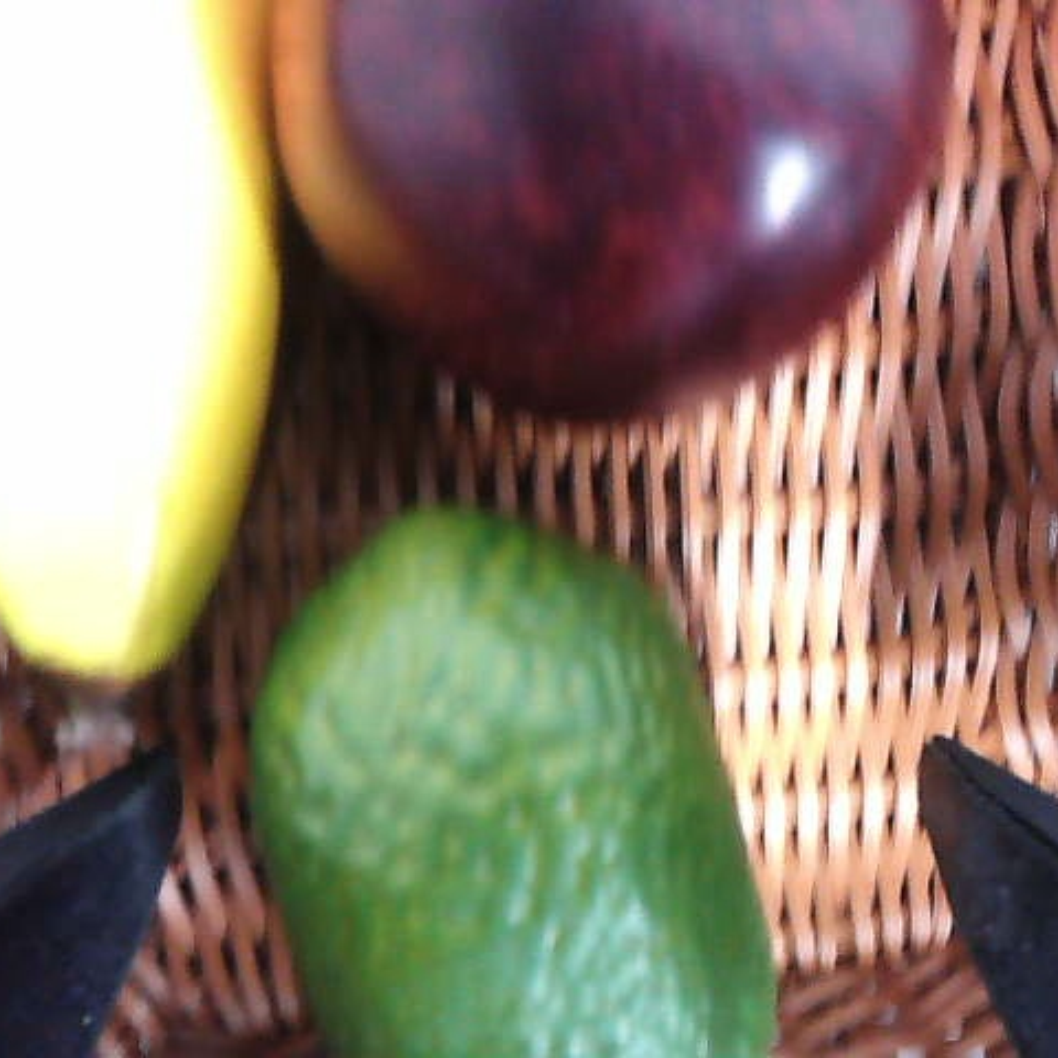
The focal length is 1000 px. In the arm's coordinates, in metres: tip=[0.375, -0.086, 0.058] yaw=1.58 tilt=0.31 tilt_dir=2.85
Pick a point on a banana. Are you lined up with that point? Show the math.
Banana: pixel (65, 309)
Where the gripper would land: (562, 769)
Gap right in the image ≈ -0.051 m
Gap up in the image ≈ 0.053 m
Image right, in the arm's axes = (cos(yaw), sin(yaw)) = (cos(1.58), sin(1.58)) = (-0.009, 1.000)
Image up, in the arm's axes = (-sin(yaw), cos(yaw)) = (-1.000, -0.009)
Move = gap right × image right + gap up × image up = -0.051 × (-0.009, 1.000) + 0.053 × (-1.000, -0.009) = (-0.053, -0.051) m
Goal = tip + move = (0.375, -0.086) + (-0.053, -0.051) = (0.322, -0.137) m
Length of the move = √((-0.053)² + (-0.051)²) = 0.074 m
Lined up (within 0.02 m)? 0.074 ≥ 0.02, so no
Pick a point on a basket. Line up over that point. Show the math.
Basket: pixel (979, 552)
Where the gripper would land: (562, 769)
Gap right in the image ≈ 0.066 m
Gap up in the image ≈ 0.023 m
Image right, in the arm's axes = (cos(yaw), sin(yaw)) = (cos(1.58), sin(1.58)) = (-0.009, 1.000)
Image up, in the arm's axes = (-sin(yaw), cos(yaw)) = (-1.000, -0.009)
Move = gap right × image right + gap up × image up = 0.066 × (-0.009, 1.000) + 0.023 × (-1.000, -0.009) = (-0.024, 0.066) m
Goal = tip + move = (0.375, -0.086) + (-0.024, 0.066) = (0.351, -0.020) m
Length of the move = √((-0.024)² + 0.066²) = 0.070 m
Lined up to begin with (within 0.02 m)? 0.070 ≥ 0.02, so no
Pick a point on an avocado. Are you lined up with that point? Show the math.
Avocado: pixel (505, 805)
Where the gripper would land: (562, 769)
Gap right in the image ≈ -0.008 m
Gap up in the image ≈ 0.005 m, after correcting for the viewing angle (in raw pixels, the point is below the landing spot)
Image right, in the arm's axes = (cos(yaw), sin(yaw)) = (cos(1.58), sin(1.58)) = (-0.009, 1.000)
Image up, in the arm's axes = (-sin(yaw), cos(yaw)) = (-1.000, -0.009)
Move = gap right × image right + gap up × image up = -0.008 × (-0.009, 1.000) + 0.005 × (-1.000, -0.009) = (-0.005, -0.008) m
Goal = tip + move = (0.375, -0.086) + (-0.005, -0.008) = (0.370, -0.094) m
Length of the move = √((-0.005)² + (-0.008)²) = 0.009 m
Lined up (within 0.02 m)? 0.009 < 0.02, so yes
